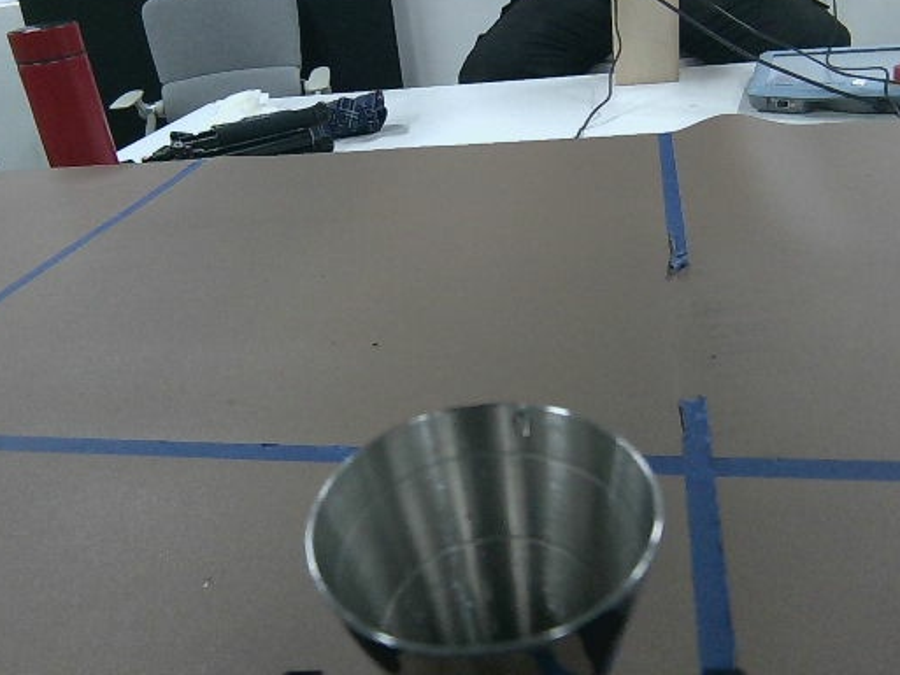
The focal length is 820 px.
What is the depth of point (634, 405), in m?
0.323
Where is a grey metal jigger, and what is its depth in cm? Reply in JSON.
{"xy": [483, 542], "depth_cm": 14.6}
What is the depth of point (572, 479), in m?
0.138
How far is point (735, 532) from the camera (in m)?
0.257
